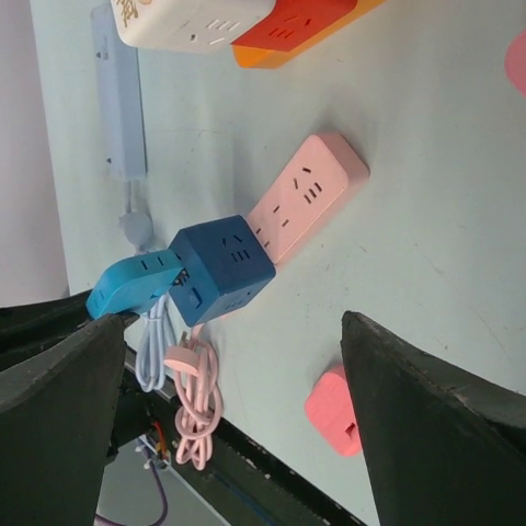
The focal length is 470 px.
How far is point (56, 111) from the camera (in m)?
0.656
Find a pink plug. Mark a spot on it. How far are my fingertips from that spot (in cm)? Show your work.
Where the fingertips would meet: pixel (232, 319), depth: about 14.9 cm
Pink plug: pixel (328, 406), depth: about 37.9 cm
Forward = object depth - fingertip depth = 37.9 - 14.9 = 23.0 cm
Right of the fingertips: about 7.6 cm
Down from the fingertips: about 9.6 cm
Distance = sqrt(forward^2 + right^2 + down^2) = sqrt(23.0^2 + 7.6^2 + 9.6^2) = 26.1 cm
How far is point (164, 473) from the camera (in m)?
0.684
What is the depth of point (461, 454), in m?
0.070
